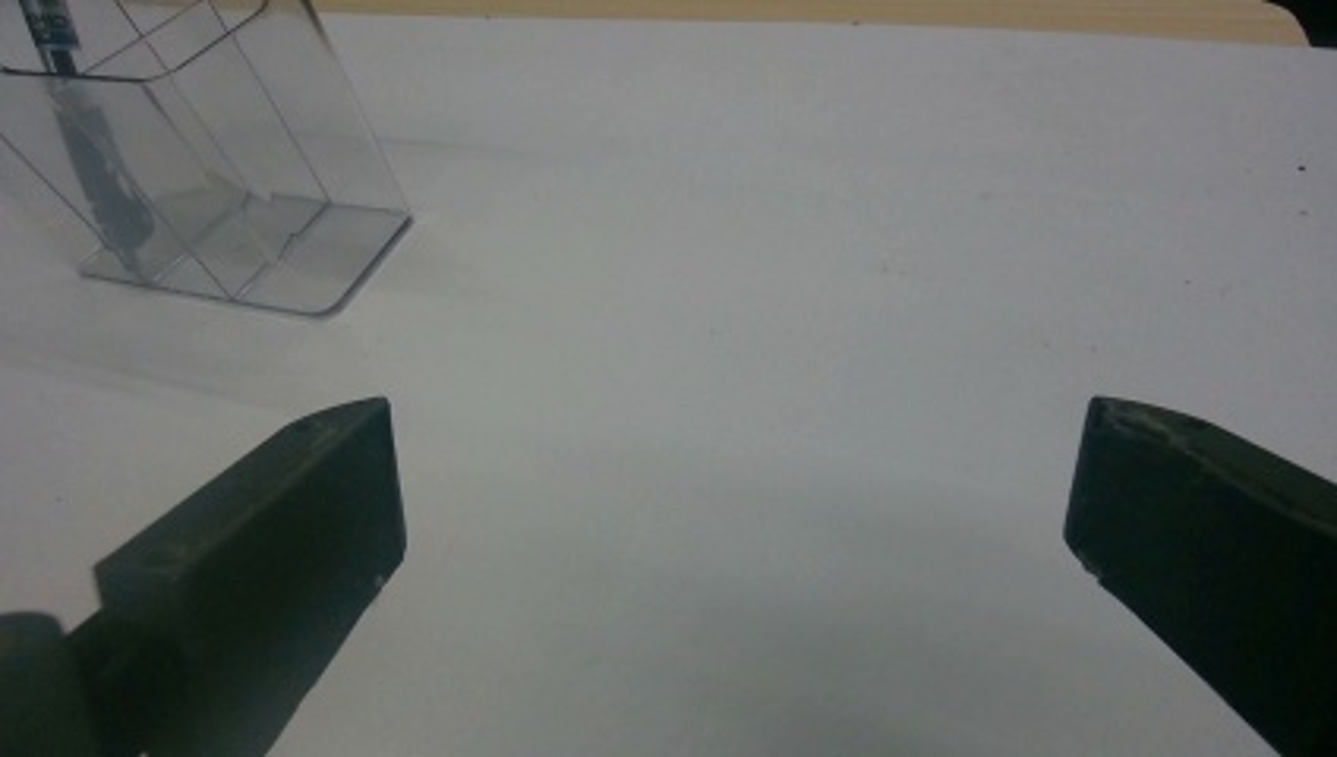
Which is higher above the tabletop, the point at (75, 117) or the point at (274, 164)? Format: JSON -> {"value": "point at (75, 117)"}
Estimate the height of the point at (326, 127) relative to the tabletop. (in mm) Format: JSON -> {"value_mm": 47}
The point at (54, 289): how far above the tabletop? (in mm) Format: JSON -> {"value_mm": 0}
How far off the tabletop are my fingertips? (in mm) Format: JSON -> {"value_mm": 63}
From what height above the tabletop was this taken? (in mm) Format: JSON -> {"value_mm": 155}
